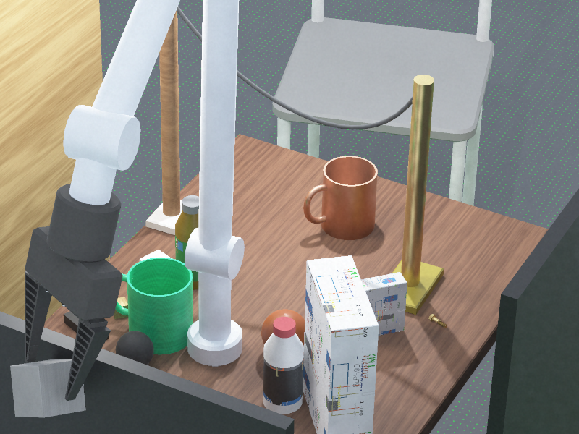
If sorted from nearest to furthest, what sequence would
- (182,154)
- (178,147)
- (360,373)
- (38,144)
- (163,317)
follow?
(360,373) < (163,317) < (178,147) < (38,144) < (182,154)

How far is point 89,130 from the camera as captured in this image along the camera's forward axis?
208.1 cm

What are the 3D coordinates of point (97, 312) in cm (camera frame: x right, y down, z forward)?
(-21.0, 10.4, 213.3)

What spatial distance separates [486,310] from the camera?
2.859m

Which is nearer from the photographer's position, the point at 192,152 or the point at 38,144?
the point at 38,144

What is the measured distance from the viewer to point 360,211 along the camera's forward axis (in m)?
2.969

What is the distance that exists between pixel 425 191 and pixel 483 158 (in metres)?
2.096

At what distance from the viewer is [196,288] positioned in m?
2.885

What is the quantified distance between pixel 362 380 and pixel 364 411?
0.052 m

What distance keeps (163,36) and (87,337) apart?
1.134 feet

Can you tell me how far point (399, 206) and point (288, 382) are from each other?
0.531 meters

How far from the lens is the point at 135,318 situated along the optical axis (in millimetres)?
2742

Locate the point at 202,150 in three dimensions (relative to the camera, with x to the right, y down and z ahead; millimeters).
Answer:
(-115, -87, 2573)

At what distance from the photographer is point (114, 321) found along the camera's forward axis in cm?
282.1

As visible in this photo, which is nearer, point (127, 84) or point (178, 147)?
point (127, 84)

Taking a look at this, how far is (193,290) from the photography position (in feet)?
9.465

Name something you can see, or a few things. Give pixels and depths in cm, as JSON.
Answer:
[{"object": "cube", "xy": [43, 389], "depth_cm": 218.8}]

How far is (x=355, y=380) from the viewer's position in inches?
98.80
